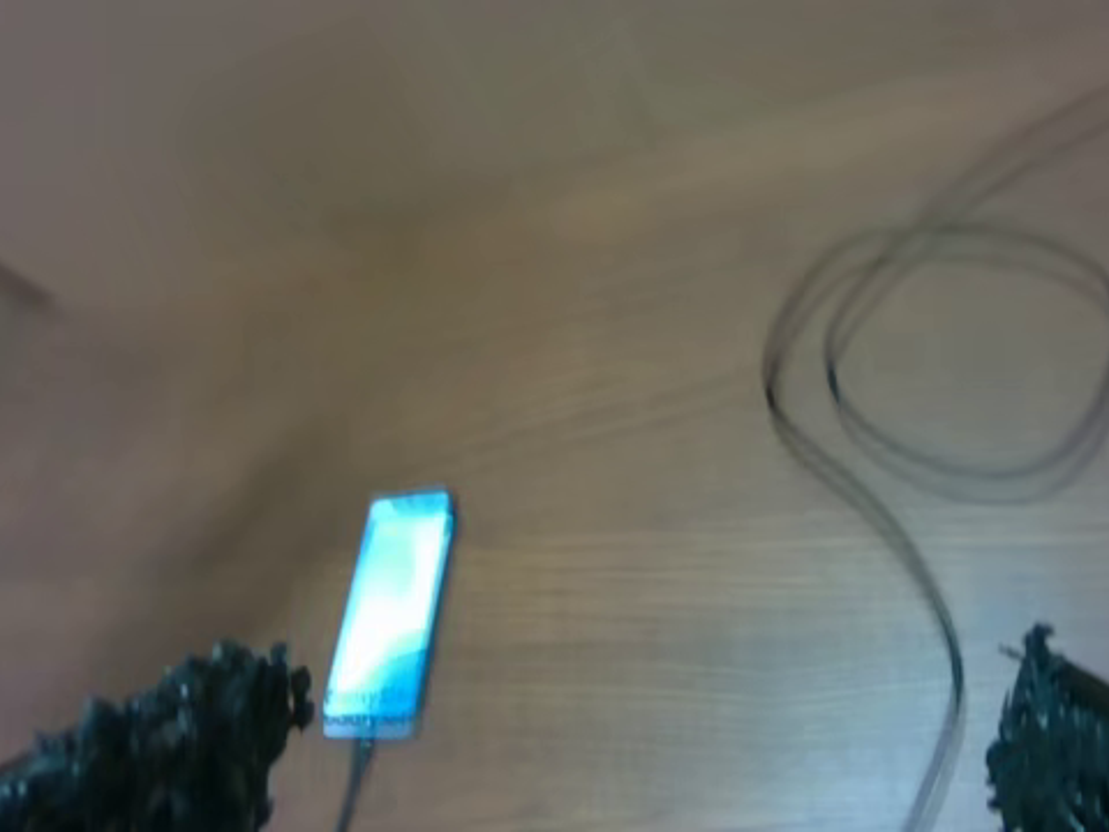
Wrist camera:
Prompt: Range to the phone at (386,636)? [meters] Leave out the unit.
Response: 0.51

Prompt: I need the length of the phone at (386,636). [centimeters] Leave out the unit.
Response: 17

